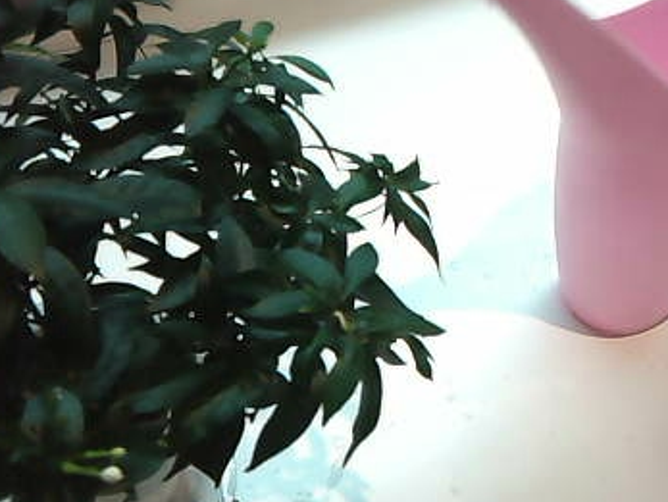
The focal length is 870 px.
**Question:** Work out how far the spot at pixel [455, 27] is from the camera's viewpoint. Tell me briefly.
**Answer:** From the viewpoint of this photo, the spot at pixel [455, 27] is 31.0 inches away.

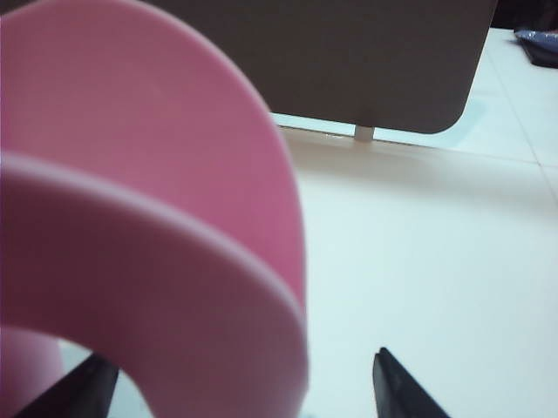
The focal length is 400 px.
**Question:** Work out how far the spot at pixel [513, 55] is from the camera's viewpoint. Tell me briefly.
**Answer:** From the viewpoint of this photo, the spot at pixel [513, 55] is 32.9 inches away.

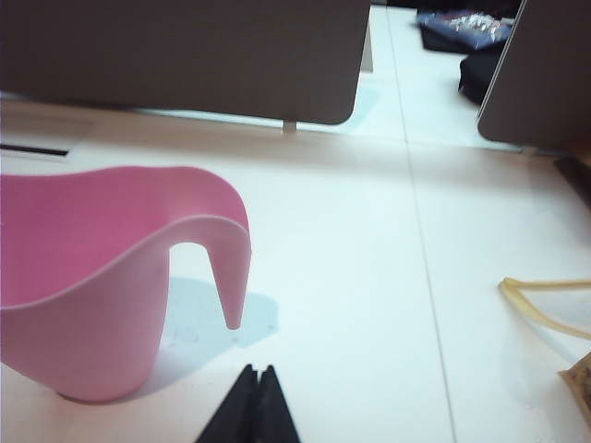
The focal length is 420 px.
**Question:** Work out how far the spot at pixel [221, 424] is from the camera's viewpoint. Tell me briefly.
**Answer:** From the viewpoint of this photo, the spot at pixel [221, 424] is 2.9 inches away.

